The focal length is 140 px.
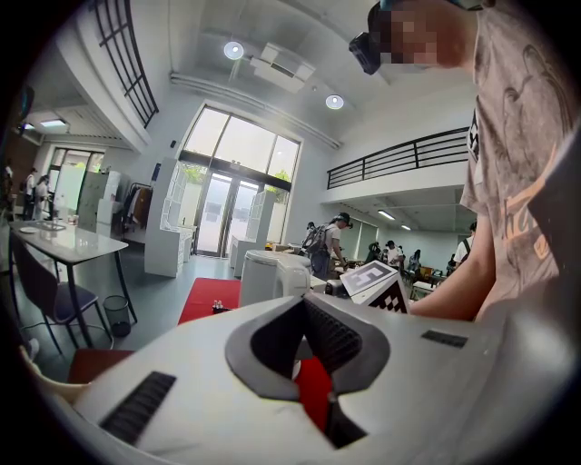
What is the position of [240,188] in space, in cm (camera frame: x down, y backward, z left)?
(-123.3, -378.1, 160.3)

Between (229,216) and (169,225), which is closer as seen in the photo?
(169,225)

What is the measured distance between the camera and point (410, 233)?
5.539 metres

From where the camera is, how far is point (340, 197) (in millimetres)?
4161

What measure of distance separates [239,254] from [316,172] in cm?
382.2

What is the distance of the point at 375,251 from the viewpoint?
2.300 metres

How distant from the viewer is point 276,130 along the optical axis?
4028 mm

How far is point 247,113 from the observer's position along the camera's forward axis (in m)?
3.296

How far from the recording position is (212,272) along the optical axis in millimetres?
2401

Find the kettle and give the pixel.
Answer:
(273,277)

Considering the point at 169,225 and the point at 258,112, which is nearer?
the point at 169,225

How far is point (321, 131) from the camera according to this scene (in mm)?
4354

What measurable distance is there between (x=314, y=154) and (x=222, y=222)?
388.2 centimetres

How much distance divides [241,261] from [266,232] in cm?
80.6

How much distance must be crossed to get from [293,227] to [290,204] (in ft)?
2.417

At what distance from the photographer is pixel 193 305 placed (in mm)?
402

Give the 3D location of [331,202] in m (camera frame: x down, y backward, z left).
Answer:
(-0.966, -4.550, -1.286)

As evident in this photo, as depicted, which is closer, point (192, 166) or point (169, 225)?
point (169, 225)
